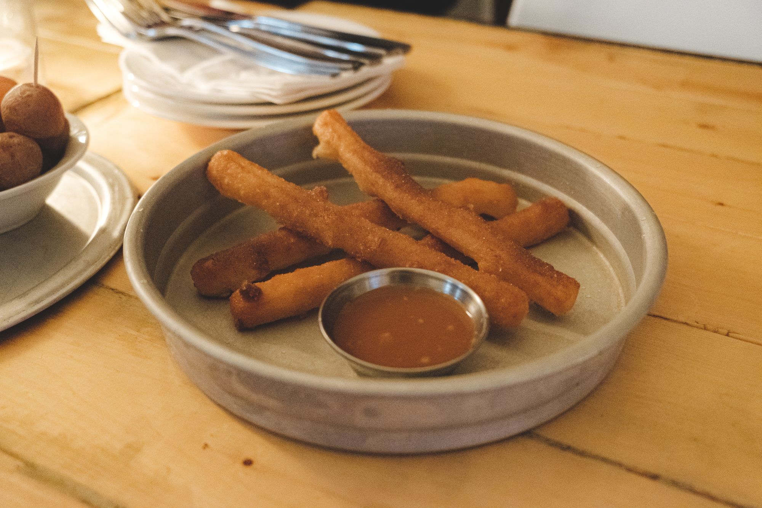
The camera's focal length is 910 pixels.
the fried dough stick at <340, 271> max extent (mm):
141
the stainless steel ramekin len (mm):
66
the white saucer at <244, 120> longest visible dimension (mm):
138
